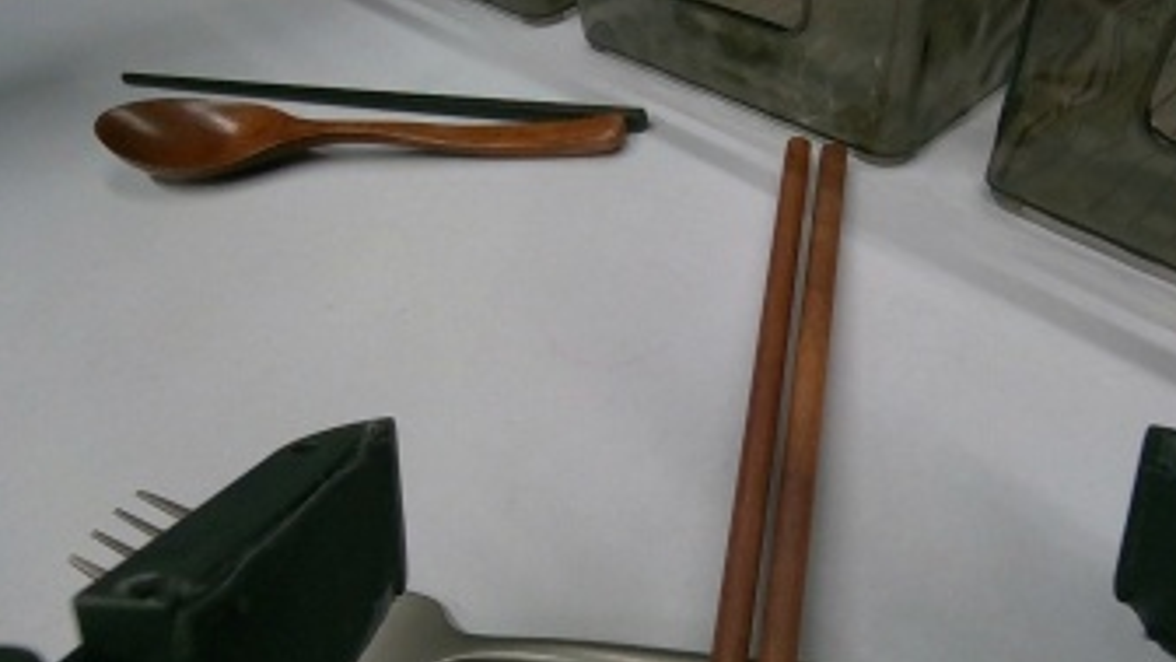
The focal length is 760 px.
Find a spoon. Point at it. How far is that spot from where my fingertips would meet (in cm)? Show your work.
Where the fingertips would meet: pixel (742, 433), depth ≈ 11.2 cm
Spoon: pixel (190, 138), depth ≈ 25.5 cm
Ahead = object depth - fingertip depth = 25.5 - 11.2 = 14.3 cm
Right of the fingertips ≈ -17.5 cm
Down from the fingertips ≈ -9.1 cm
Distance = √(ahead² + right² + down²) = √(14.3² + (-17.5)² + (-9.1)²) = 24.4 cm
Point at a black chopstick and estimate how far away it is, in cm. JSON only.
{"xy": [397, 99], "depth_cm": 28.4}
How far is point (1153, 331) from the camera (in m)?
0.174
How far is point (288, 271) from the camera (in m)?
0.224
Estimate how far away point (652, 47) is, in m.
0.269
